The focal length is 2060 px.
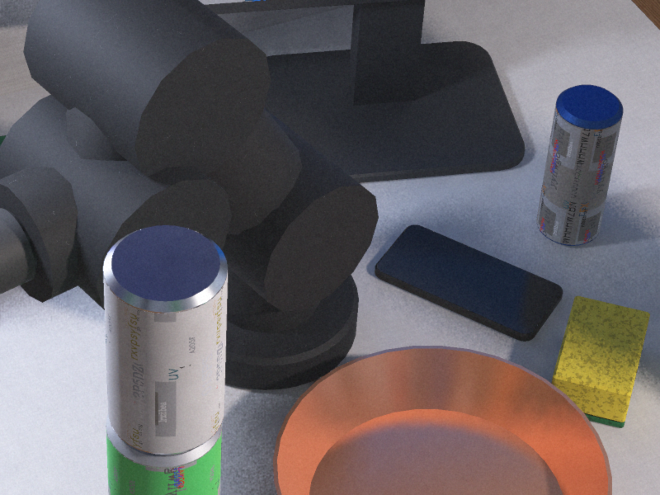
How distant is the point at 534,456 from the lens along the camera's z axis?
4.977 ft

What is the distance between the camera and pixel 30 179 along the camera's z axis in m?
1.310

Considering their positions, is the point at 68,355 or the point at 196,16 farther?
the point at 68,355

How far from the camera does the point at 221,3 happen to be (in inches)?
65.84

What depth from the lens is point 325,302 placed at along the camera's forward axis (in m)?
1.577

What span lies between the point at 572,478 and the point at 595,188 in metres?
0.266

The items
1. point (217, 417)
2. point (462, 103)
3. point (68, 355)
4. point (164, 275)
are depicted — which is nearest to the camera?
point (164, 275)

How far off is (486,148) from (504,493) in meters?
0.375

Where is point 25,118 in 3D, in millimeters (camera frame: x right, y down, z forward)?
(-199, -84, 1344)

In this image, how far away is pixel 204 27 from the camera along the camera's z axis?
50.32 inches

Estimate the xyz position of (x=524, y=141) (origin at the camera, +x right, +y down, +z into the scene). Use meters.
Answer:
(0.168, -0.092, 1.781)

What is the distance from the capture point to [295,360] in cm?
153.6

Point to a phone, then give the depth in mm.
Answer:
(469, 282), 1640 mm

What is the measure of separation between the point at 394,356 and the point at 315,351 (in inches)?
2.37

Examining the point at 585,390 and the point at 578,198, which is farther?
the point at 578,198

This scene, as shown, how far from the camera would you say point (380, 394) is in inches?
60.39

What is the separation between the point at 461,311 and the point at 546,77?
1.040ft

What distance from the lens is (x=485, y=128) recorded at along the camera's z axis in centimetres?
177.5
